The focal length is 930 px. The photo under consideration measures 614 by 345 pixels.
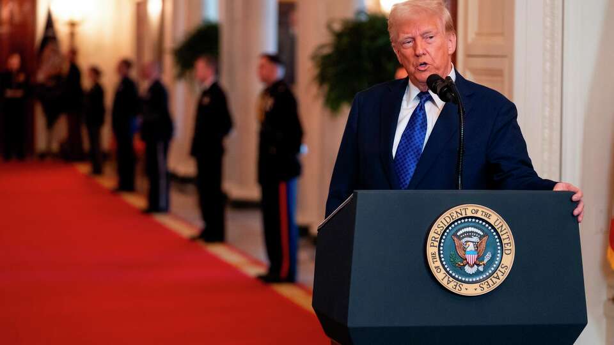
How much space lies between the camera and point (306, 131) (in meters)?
9.41

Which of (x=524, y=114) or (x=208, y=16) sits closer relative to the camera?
(x=524, y=114)

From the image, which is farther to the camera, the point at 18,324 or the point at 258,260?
the point at 258,260

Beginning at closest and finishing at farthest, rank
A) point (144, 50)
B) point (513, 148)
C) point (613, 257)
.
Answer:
point (513, 148), point (613, 257), point (144, 50)

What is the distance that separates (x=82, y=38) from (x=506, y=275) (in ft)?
62.2

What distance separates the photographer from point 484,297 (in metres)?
2.17

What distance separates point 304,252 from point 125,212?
3.52 m

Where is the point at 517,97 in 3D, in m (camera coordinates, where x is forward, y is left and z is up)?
(3.84, -0.87, 0.31)

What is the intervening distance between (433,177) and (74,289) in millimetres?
4674

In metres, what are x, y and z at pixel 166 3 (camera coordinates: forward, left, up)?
(15.67, 2.36, 2.84)

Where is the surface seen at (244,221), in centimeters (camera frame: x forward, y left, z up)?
(1080, 73, -57)

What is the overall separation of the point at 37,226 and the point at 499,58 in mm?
7149

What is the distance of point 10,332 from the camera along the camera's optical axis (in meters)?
5.32

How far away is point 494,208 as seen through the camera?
216 centimetres

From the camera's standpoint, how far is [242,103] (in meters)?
11.6

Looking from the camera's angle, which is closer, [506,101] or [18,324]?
[506,101]

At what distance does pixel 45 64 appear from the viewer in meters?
19.1

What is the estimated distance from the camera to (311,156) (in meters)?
9.34

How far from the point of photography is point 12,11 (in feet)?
66.5

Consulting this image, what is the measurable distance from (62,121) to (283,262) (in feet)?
45.3

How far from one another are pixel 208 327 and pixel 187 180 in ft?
30.7

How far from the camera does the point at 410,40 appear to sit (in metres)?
2.63

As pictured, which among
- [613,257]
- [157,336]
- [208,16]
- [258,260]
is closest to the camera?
[613,257]
